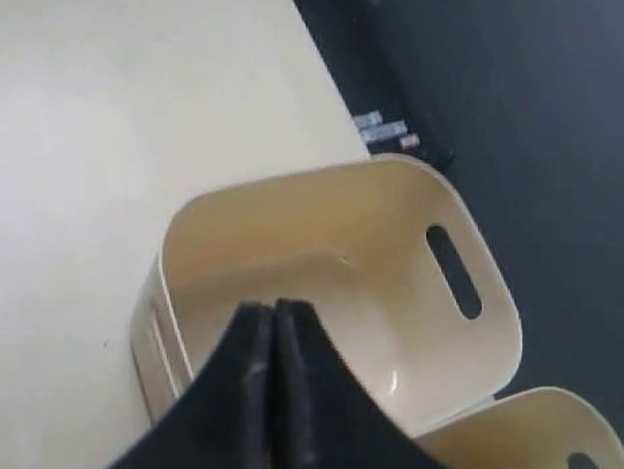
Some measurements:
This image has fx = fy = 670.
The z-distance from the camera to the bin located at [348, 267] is 24.5 inches.
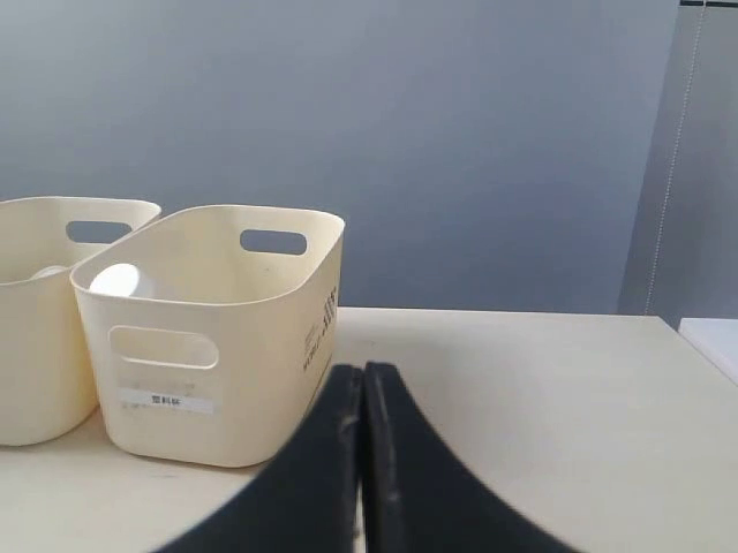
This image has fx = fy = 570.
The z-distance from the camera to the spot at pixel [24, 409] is 17.3 inches.
